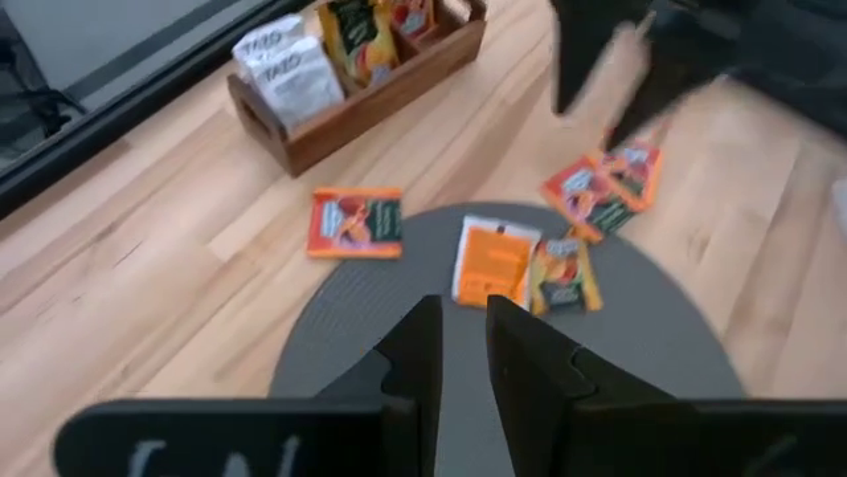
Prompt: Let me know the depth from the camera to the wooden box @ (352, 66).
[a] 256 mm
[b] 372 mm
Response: b

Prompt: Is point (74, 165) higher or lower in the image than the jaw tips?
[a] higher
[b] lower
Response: a

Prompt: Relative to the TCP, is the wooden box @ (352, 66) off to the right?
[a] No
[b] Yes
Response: a

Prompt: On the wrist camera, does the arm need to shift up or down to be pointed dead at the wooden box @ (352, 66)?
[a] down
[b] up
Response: b

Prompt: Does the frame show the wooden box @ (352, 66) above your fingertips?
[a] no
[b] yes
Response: b

